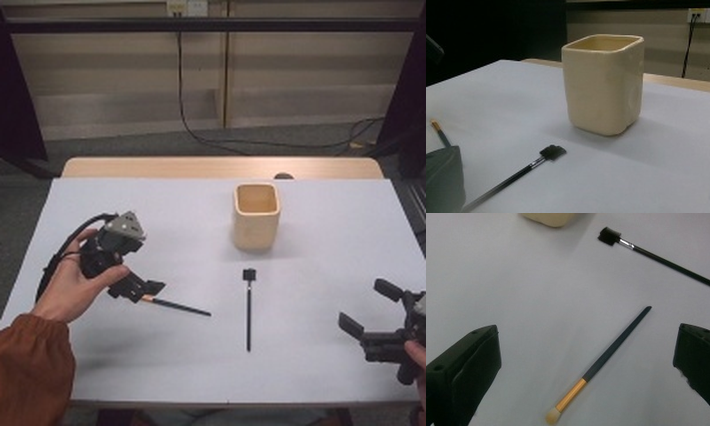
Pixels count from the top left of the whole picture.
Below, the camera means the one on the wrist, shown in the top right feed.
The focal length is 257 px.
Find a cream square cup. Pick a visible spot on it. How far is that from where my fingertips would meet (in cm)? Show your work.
Where the fingertips would meet: at (583, 152), depth ≈ 11.2 cm
Cream square cup: at (602, 85), depth ≈ 28.8 cm
Ahead = object depth − fingertip depth = 28.8 − 11.2 = 17.6 cm
Right of the fingertips ≈ 3.5 cm
Down from the fingertips ≈ -6.5 cm
Total distance = √(ahead² + right² + down²) = √(17.6² + 3.5² + (-6.5)²) = 19.1 cm
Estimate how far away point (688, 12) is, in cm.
127.4
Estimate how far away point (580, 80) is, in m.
0.30
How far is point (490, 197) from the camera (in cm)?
25.9
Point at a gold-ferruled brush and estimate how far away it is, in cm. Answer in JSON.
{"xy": [439, 132], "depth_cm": 38.1}
